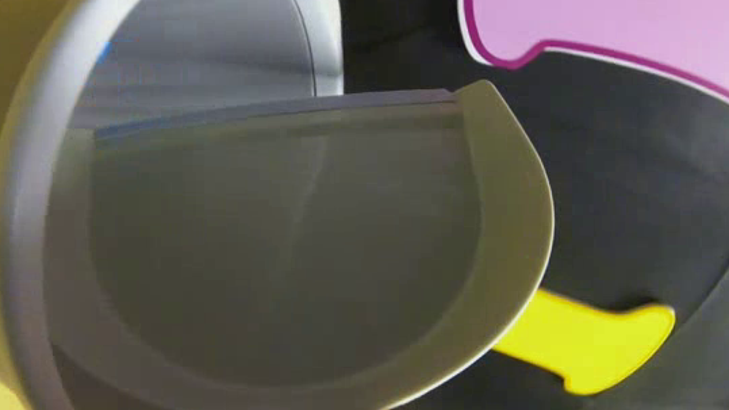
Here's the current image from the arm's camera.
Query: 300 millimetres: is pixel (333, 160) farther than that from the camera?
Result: No
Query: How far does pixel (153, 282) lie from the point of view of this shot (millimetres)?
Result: Looks like 143 millimetres.
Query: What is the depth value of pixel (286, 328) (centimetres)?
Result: 14.3 centimetres, roughly.
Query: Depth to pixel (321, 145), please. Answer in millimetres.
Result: I'd say 167 millimetres.
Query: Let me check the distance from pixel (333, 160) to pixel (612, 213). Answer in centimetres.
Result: About 25.5 centimetres, straight-line.
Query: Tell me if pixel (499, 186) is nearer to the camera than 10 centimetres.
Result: No
